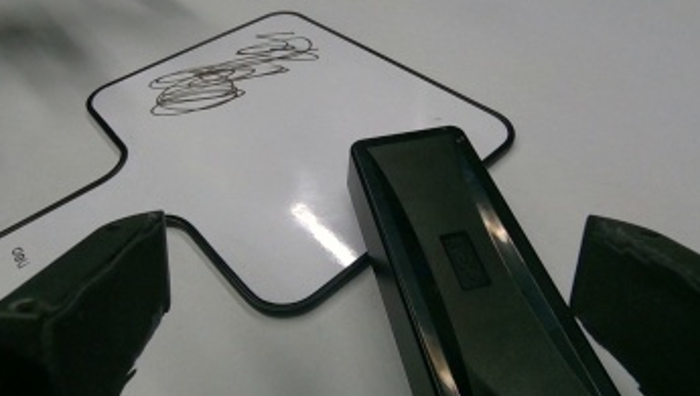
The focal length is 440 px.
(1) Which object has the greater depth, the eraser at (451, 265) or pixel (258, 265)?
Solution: pixel (258, 265)
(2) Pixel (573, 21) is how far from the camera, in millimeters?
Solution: 307
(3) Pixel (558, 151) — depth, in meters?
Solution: 0.222
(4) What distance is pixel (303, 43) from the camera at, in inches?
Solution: 11.6
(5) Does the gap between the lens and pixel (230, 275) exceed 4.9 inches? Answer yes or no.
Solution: yes
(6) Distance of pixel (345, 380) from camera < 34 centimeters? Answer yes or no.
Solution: yes
